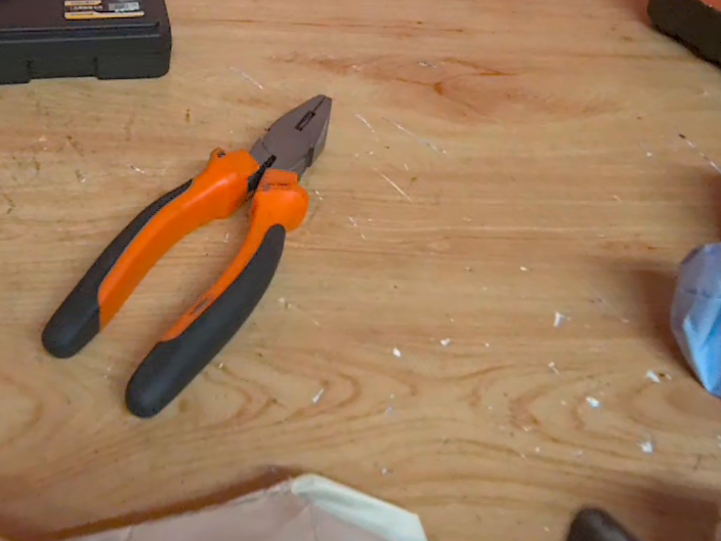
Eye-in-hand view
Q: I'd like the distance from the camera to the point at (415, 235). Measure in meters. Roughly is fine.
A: roughly 0.29 meters
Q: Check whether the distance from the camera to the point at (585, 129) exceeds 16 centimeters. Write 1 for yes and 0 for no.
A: 1
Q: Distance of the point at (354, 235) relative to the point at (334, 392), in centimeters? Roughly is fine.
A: roughly 7 centimeters
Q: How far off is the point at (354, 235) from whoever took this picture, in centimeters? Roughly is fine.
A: roughly 28 centimeters
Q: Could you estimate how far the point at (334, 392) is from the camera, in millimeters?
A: roughly 230 millimeters
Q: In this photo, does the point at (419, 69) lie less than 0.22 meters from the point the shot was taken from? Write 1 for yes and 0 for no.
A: 0
